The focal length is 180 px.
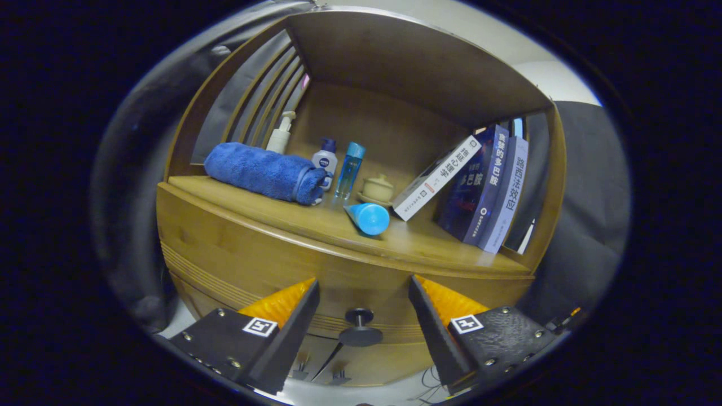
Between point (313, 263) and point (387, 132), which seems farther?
point (387, 132)

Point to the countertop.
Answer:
(428, 239)

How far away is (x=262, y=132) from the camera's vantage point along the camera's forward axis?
1.016ft

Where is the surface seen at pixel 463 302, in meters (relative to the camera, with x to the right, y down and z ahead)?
(0.061, 0.066, 0.089)

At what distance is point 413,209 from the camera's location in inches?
12.92

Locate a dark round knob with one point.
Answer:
(360, 327)

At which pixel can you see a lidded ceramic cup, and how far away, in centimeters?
(377,189), 37.9 centimeters

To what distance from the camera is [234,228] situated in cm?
12.6

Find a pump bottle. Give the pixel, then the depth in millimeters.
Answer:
(280, 134), 346 millimeters

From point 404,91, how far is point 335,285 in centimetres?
51.6

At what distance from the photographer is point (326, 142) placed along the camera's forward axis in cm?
39.0

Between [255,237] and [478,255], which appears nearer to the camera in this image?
[255,237]

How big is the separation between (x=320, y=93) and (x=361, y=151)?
0.888 ft

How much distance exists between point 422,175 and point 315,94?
40.5 centimetres

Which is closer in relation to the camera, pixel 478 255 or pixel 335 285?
pixel 335 285

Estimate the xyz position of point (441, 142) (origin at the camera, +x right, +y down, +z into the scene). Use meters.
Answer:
(0.222, -0.226, 0.474)

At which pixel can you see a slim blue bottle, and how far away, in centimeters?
(350,169), 39.2 centimeters

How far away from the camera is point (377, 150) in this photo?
1.536ft

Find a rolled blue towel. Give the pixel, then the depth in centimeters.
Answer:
(262, 172), 18.7 centimeters

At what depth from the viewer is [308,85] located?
397mm

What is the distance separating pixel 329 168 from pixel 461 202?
295 mm

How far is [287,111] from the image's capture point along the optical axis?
13.25 inches

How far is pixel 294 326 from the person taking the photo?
0.076 meters
